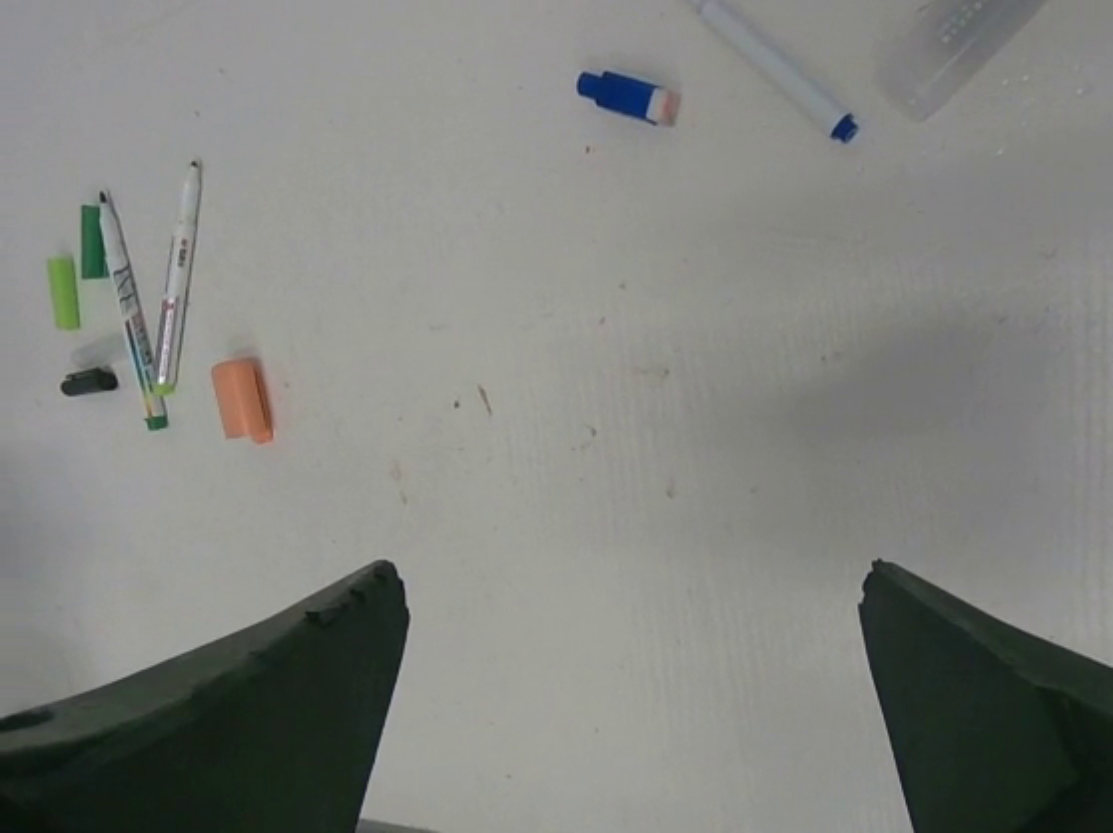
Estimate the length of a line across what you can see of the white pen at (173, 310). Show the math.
Real size ~ 12.9 cm
Opposite edges: (162, 394), (194, 163)
Size in pixels = sqrt((194 - 162)**2 + (394 - 163)**2) = 233 px
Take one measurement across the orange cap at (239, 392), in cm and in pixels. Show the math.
Real size ~ 4.0 cm
Opposite edges: (233, 362), (250, 438)
Size in pixels = sqrt((250 - 233)**2 + (438 - 362)**2) = 78 px
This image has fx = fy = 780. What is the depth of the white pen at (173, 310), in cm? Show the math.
Depth = focal length * real size / size in pixels = 780 * 12.9 / 233 = 43.2 cm
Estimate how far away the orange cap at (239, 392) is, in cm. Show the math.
Depth = focal length * real size / size in pixels = 780 * 4.0 / 78 = 40.0 cm
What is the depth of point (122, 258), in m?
0.436
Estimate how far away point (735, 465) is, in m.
0.313
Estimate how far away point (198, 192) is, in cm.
40.3
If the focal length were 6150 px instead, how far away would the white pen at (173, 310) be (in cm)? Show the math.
Depth = focal length * real size / size in pixels = 6150 * 12.9 / 233 = 340.5 cm
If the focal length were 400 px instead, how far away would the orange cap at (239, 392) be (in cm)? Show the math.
Depth = focal length * real size / size in pixels = 400 * 4.0 / 78 = 20.5 cm
